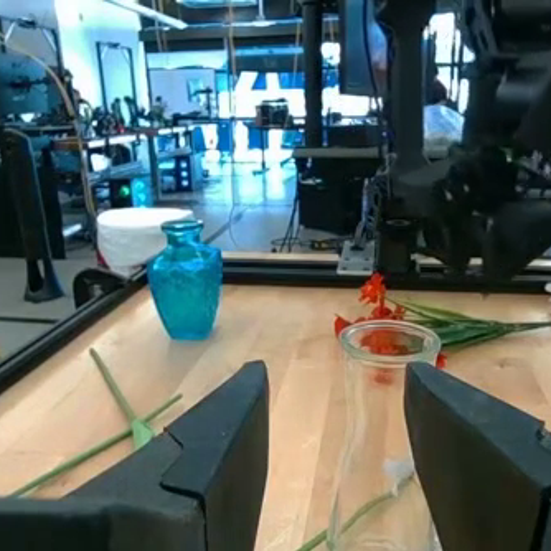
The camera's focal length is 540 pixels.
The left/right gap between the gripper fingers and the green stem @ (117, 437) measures 149 mm left.
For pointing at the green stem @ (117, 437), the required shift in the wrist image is down.
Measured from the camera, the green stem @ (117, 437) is 420 mm away.
